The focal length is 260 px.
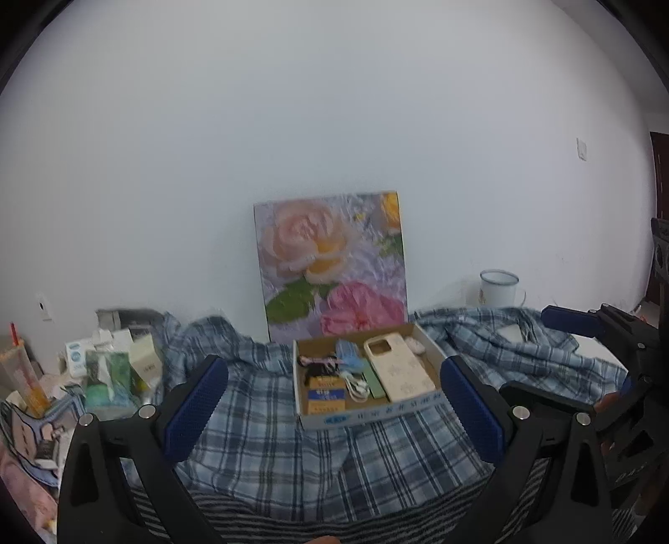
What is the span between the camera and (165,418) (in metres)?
0.065

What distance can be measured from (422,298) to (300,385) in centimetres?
39.6

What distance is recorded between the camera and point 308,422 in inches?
11.90

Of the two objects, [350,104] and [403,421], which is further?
[350,104]

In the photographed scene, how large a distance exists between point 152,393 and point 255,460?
22.9 cm

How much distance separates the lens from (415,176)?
534mm

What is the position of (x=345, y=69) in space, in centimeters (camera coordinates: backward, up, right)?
(-43.5, 48.1, 2.5)

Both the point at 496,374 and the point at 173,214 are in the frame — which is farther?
the point at 173,214

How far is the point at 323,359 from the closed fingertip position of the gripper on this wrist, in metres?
0.309

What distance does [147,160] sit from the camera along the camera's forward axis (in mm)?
421

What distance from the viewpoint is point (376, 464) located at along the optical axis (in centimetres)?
25.5

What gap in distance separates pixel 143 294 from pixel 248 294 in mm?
283

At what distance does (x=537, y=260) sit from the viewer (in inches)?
26.36

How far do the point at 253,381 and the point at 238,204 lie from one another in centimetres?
35.0

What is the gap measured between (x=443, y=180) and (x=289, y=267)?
41.7 centimetres

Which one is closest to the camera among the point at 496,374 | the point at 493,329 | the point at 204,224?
the point at 496,374

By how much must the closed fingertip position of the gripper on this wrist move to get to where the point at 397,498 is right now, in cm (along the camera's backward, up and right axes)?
(-7.3, -20.4, 7.1)

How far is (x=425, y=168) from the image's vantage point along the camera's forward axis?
1.743ft

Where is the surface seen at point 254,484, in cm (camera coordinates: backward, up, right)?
(-22.7, -24.2, -9.6)

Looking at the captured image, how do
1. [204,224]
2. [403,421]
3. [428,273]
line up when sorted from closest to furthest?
[403,421]
[204,224]
[428,273]

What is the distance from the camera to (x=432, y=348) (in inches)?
16.59

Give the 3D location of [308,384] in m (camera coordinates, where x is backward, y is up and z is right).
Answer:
(-0.386, -0.162, -0.041)

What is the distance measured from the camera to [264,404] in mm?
364

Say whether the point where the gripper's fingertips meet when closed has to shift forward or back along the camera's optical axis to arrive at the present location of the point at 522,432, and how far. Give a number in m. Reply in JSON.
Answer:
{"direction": "back", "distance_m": 0.076}

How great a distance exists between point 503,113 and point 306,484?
93.9 cm

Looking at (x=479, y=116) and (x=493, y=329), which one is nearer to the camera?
(x=493, y=329)

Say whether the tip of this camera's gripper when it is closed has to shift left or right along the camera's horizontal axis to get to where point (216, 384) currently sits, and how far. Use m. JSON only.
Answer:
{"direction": "left", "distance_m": 0.051}
